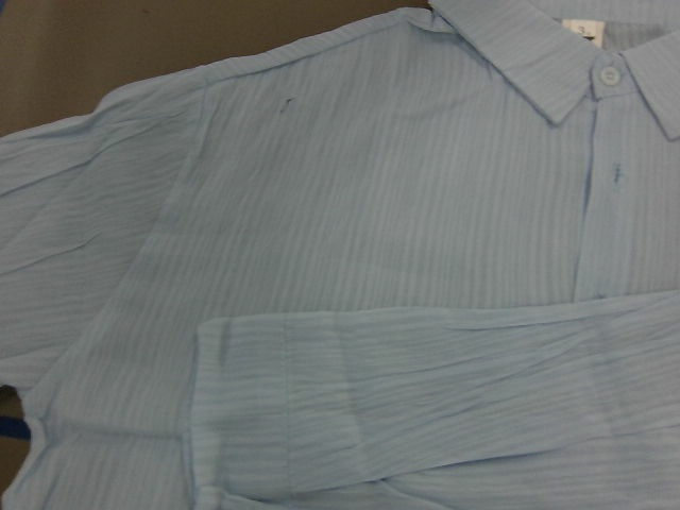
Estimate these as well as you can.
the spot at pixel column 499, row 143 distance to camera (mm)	293
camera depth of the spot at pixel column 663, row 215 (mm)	269
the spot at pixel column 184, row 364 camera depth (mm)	264
